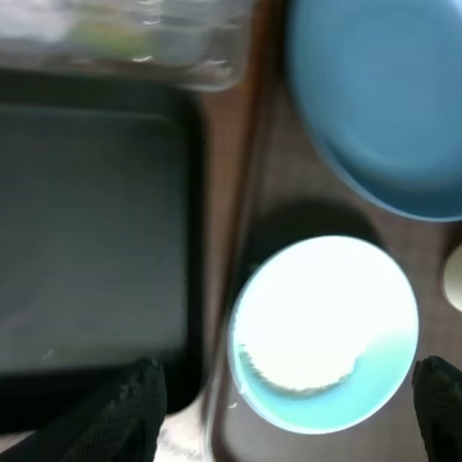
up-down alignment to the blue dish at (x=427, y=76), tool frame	Up by 0.039 m
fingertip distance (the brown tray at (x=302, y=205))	0.205 m
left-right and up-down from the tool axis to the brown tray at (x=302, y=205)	Right by 0.011 m and down by 0.041 m
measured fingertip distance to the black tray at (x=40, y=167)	0.218 m
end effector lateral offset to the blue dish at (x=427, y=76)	Right by 0.108 m
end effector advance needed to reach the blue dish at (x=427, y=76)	0.266 m
